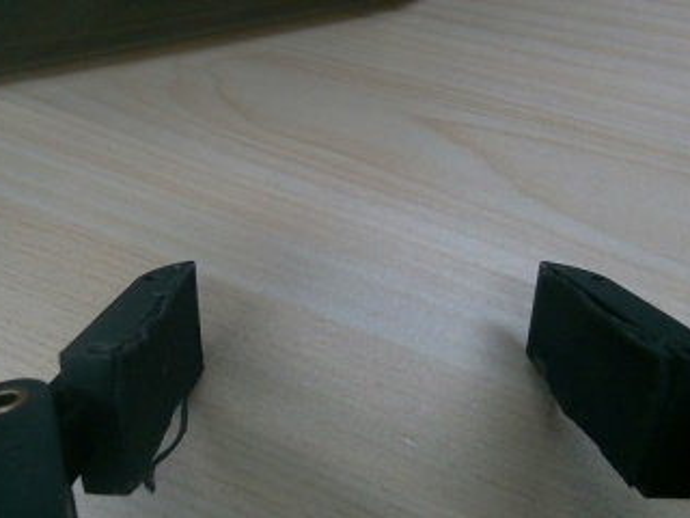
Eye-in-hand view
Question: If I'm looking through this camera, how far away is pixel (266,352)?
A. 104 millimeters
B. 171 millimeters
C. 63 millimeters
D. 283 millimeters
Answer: A. 104 millimeters

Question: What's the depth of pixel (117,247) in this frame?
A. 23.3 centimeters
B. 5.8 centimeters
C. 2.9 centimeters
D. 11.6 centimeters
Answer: D. 11.6 centimeters

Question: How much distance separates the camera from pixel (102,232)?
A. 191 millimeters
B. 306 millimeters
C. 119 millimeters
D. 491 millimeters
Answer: C. 119 millimeters

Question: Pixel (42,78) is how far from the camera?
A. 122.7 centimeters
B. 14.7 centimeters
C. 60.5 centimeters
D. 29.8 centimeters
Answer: B. 14.7 centimeters

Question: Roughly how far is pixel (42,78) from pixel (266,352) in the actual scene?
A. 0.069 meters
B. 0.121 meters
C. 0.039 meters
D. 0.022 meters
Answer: B. 0.121 meters

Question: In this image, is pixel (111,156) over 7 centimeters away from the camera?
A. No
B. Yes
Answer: B. Yes

